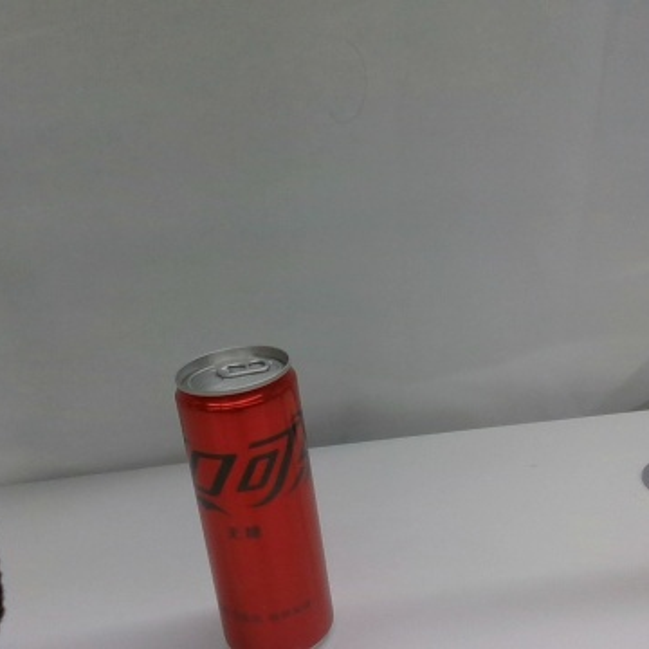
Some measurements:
Q: How far apart are the fingertips and the can at (x=256, y=496) (cm)?
A: 24.5
